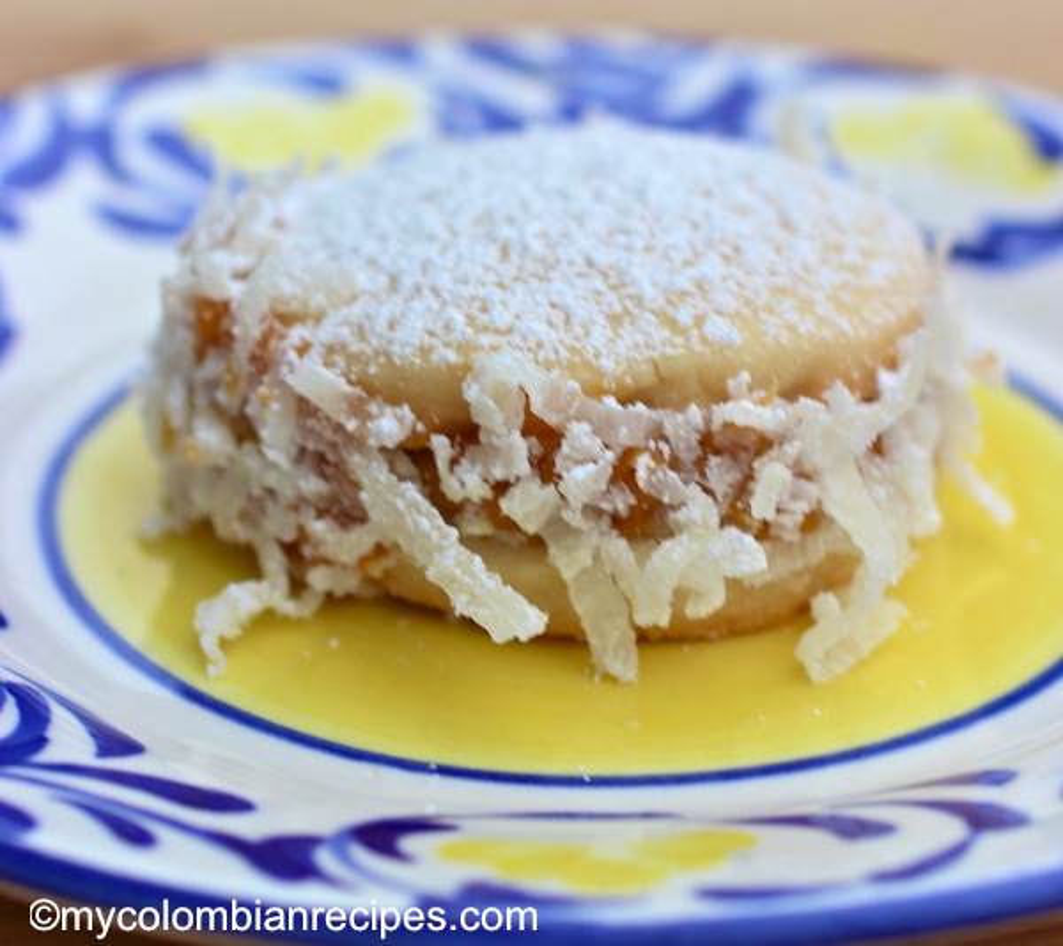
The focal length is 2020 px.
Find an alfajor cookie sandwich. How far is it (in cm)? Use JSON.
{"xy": [564, 394], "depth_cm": 14.4}
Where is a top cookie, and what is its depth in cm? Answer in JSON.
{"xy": [581, 266], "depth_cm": 15.3}
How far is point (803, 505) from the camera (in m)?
0.15
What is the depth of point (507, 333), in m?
0.15
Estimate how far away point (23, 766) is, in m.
0.13
